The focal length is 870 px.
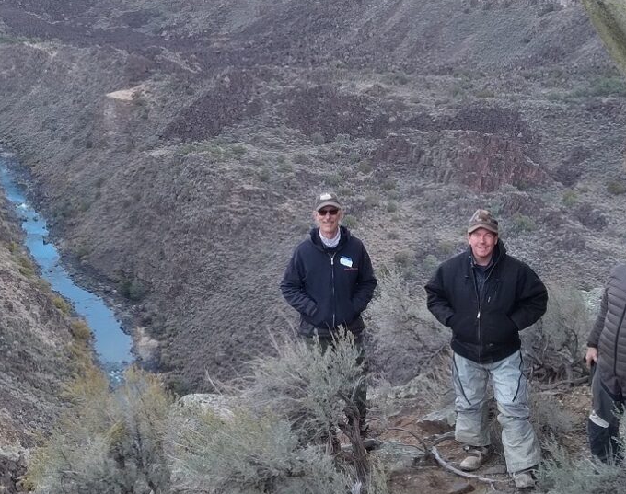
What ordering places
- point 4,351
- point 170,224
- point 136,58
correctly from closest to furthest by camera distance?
point 4,351, point 170,224, point 136,58

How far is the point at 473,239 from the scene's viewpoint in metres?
4.79

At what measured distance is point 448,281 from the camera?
197 inches

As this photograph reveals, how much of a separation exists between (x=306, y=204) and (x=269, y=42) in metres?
24.4

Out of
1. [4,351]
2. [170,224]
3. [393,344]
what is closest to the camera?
[393,344]

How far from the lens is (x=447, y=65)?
1542 inches

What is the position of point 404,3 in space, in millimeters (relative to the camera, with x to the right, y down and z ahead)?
(4888, -13032, 45892)

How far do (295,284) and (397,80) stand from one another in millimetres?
29227

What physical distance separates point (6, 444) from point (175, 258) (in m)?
10.8

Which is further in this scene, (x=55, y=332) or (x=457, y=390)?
(x=55, y=332)

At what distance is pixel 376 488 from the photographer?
5.03 m

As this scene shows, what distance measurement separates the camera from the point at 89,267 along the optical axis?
24.9 m

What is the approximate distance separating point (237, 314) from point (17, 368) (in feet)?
15.2

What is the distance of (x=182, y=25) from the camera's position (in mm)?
50665

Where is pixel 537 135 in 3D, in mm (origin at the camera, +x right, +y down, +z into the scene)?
(7035, -3495, 26948)

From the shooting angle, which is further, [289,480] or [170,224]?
[170,224]

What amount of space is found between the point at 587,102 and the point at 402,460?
25239 millimetres

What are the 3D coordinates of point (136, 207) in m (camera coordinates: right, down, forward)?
(-5.19, -1.17, 25.88)

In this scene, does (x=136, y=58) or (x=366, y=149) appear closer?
(x=366, y=149)

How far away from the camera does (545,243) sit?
19288mm

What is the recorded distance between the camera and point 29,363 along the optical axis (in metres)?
16.7

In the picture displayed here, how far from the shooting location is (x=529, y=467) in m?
5.16

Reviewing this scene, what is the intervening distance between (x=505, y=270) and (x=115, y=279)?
791 inches
